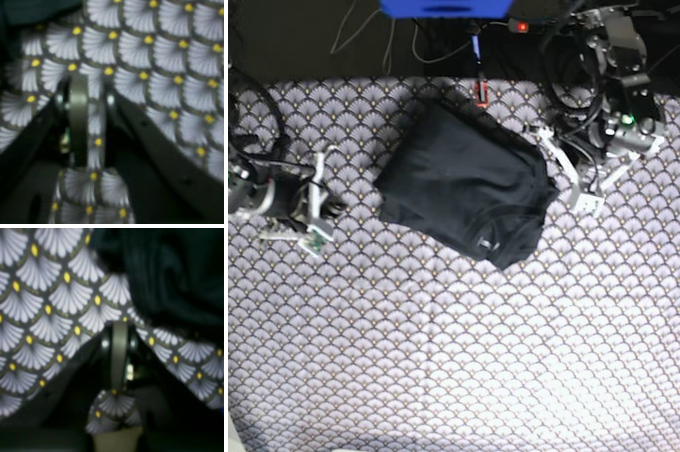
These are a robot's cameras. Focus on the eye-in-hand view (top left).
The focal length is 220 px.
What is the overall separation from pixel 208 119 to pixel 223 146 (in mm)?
25

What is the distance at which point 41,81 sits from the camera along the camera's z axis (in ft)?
0.52

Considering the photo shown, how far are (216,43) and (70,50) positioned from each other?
0.11 meters

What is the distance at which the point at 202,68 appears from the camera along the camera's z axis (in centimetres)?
17.2

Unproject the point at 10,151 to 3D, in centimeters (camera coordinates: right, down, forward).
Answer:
(-3.2, 1.2, 6.7)

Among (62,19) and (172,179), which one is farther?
(62,19)

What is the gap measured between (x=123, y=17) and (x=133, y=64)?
0.113 ft

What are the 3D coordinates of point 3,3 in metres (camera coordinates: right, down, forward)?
(-0.075, -0.075, 0.143)

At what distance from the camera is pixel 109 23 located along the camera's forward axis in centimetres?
15.9

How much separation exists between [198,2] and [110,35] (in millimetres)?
68

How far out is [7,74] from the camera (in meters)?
0.15

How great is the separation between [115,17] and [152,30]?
28 millimetres

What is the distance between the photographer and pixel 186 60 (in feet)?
0.56

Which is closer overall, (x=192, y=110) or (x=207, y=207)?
(x=207, y=207)

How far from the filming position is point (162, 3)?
0.525 ft

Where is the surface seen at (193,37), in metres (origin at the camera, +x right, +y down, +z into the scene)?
(0.060, -0.056, 0.168)

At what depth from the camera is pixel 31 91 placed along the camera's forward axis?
0.16m

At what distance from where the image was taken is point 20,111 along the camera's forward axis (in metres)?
0.16

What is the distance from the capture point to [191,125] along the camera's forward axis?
0.582ft

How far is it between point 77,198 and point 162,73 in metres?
0.12

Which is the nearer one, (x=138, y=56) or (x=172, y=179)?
(x=172, y=179)
